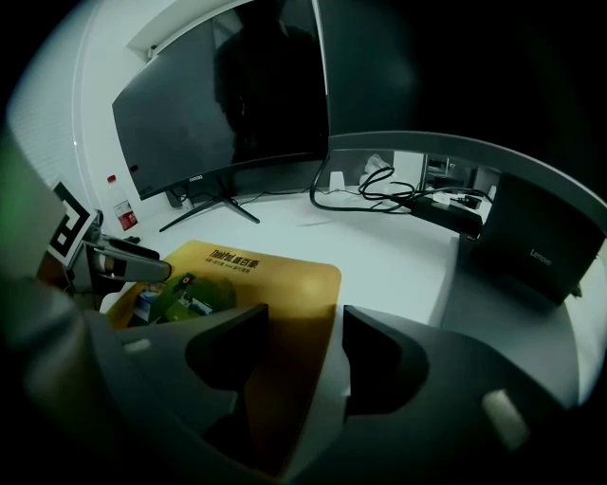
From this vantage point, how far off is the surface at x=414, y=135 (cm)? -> 7.8 centimeters.
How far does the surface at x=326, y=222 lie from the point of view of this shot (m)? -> 0.235 meters.
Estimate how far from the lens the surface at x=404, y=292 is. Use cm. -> 11.0 centimeters.
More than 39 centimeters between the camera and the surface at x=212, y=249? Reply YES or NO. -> NO.
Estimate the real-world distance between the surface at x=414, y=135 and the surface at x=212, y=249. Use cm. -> 27.3 centimeters.
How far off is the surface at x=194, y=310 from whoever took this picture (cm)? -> 11.3 centimeters.
